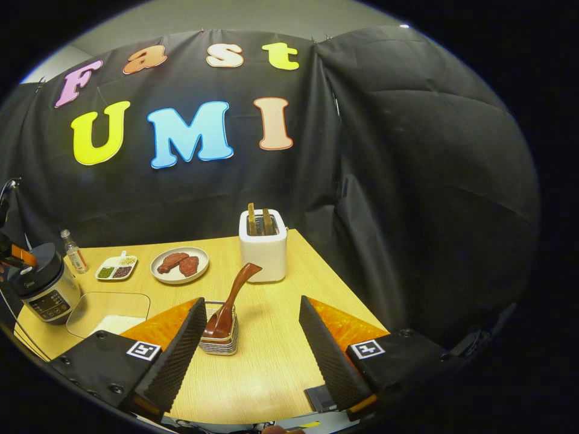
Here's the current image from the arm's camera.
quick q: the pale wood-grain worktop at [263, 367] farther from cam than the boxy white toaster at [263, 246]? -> No.
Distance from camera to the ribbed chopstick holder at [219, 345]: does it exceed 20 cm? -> Yes.
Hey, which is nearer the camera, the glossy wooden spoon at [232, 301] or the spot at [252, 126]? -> The glossy wooden spoon at [232, 301] is the nearer one.
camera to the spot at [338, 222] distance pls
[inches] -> 37.4 in from the camera.
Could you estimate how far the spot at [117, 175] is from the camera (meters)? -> I'd estimate 0.545 m.
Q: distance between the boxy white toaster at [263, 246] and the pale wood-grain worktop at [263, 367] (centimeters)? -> Best guess: 31.5 cm.
